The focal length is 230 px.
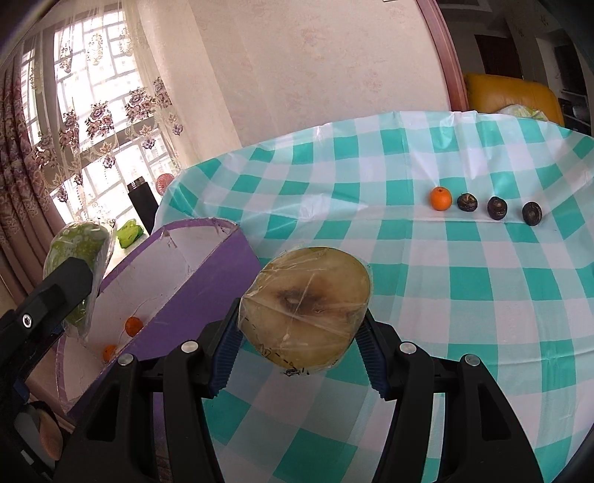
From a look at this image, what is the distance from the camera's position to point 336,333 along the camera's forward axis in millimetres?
89

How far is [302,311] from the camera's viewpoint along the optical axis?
97 mm

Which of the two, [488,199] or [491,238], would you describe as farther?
[488,199]

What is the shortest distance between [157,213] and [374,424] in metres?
0.488

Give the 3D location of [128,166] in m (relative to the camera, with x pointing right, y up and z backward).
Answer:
(-0.990, 0.466, -0.998)

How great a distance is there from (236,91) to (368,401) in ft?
3.489

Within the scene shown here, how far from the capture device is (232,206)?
46.3 cm

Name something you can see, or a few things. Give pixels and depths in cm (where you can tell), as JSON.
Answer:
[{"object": "film-wrapped cut half fruit", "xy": [306, 306]}, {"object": "checked tablecloth", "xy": [464, 279], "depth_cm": 22.5}, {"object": "box", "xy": [208, 286], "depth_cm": 21.2}]

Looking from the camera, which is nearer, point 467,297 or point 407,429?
point 407,429

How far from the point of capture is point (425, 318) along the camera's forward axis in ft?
0.687

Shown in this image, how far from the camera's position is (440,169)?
1.227ft

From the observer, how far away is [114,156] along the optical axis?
764 mm

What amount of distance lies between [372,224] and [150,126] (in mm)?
1149

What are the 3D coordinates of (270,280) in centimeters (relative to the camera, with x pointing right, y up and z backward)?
(-1.4, -1.7, -11.3)

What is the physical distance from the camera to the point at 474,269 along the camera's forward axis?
9.01 inches

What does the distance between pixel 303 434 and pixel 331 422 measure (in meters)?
0.027

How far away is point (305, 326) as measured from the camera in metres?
0.092
